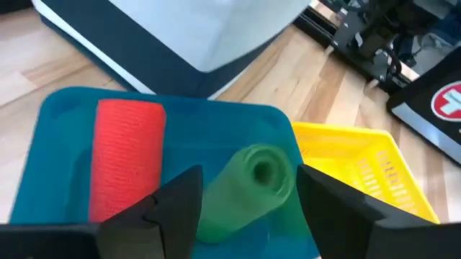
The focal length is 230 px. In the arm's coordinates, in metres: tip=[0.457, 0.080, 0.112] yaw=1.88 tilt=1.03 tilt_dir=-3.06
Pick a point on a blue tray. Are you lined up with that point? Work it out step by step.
Blue tray: at (65, 123)
Spot straight below the gripper: (239, 187)
Offset right in the image ≈ -0.109 m
Offset up in the image ≈ 0.052 m
Image right, in the arm's axes = (cos(yaw), sin(yaw)) = (cos(1.88), sin(1.88)) = (-0.304, 0.953)
Image up, in the arm's axes = (-sin(yaw), cos(yaw)) = (-0.953, -0.304)
Move = offset right × image right + offset up × image up = -0.109 × (-0.304, 0.953) + 0.052 × (-0.953, -0.304) = (-0.016, -0.120) m
New position = tip + move = (0.457, 0.080) + (-0.016, -0.120) = (0.441, -0.040) m
Distance to move = √((-0.016)² + (-0.120)²) = 0.121 m
Lined up (within 0.02 m)? 0.121 ≥ 0.02, so no
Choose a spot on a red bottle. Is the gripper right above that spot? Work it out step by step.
Red bottle: at (127, 158)
Spot straight below the gripper: (239, 187)
Offset right in the image ≈ -0.061 m
Offset up in the image ≈ 0.024 m
Image right, in the arm's axes = (cos(yaw), sin(yaw)) = (cos(1.88), sin(1.88)) = (-0.304, 0.953)
Image up, in the arm's axes = (-sin(yaw), cos(yaw)) = (-0.953, -0.304)
Move = offset right × image right + offset up × image up = -0.061 × (-0.304, 0.953) + 0.024 × (-0.953, -0.304) = (-0.004, -0.065) m
New position = tip + move = (0.457, 0.080) + (-0.004, -0.065) = (0.453, 0.015) m
Distance to move = √((-0.004)² + (-0.065)²) = 0.065 m
Lined up (within 0.02 m)? 0.065 ≥ 0.02, so no
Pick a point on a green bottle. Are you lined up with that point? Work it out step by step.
Green bottle: at (251, 183)
Spot straight below the gripper: (239, 187)
Offset right in the image ≈ 0.006 m
Offset up in the image ≈ 0.001 m
Image right, in the arm's axes = (cos(yaw), sin(yaw)) = (cos(1.88), sin(1.88)) = (-0.304, 0.953)
Image up, in the arm's axes = (-sin(yaw), cos(yaw)) = (-0.953, -0.304)
Move = offset right × image right + offset up × image up = 0.006 × (-0.304, 0.953) + 0.001 × (-0.953, -0.304) = (-0.003, 0.005) m
New position = tip + move = (0.457, 0.080) + (-0.003, 0.005) = (0.454, 0.085) m
Distance to move = √((-0.003)² + 0.005²) = 0.006 m
Lined up (within 0.02 m)? 0.006 < 0.02, so yes
